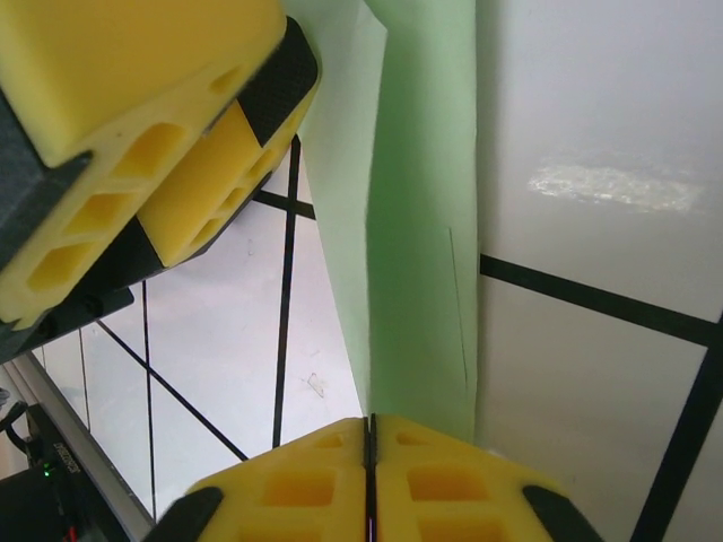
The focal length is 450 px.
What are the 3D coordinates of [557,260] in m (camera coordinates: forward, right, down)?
(0.080, 0.035, -0.003)

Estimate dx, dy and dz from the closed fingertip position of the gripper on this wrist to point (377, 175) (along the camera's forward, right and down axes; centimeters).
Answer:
(0.7, 0.2, -5.7)

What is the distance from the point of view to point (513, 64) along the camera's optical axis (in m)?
0.08

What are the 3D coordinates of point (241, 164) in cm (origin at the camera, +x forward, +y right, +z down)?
(10.4, -2.8, -2.6)

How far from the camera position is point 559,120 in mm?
76

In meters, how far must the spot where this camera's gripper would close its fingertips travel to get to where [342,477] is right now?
0.03

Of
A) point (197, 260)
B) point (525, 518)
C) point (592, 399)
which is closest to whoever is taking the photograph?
point (525, 518)

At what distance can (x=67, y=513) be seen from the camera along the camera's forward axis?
1.082 ft

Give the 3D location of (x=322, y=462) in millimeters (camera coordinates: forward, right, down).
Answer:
(70, -6, 30)

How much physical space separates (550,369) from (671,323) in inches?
0.86

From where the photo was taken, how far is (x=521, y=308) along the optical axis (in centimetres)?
8.6

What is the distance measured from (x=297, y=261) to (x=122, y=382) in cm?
17.8

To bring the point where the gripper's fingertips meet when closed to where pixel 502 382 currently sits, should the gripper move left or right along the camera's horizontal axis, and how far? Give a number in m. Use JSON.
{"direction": "right", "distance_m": 0.027}

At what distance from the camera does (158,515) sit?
24.5cm

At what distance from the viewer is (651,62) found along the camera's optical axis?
66 millimetres

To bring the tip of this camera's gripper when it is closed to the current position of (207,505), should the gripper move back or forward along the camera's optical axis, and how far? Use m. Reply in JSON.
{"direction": "back", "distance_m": 0.034}

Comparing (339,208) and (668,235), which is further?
(339,208)

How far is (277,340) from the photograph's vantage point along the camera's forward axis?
5.58 inches

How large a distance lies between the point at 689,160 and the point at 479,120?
35 mm

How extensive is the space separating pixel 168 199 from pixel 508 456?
9.7 cm

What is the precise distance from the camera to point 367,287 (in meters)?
0.11

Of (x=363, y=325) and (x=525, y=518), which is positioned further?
(x=363, y=325)

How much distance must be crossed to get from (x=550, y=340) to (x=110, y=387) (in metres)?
0.27

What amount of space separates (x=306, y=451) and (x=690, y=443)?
0.06m

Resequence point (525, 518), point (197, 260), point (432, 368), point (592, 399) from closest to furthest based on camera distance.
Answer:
1. point (525, 518)
2. point (592, 399)
3. point (432, 368)
4. point (197, 260)

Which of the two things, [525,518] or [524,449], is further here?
[524,449]

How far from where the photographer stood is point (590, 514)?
3.29 inches
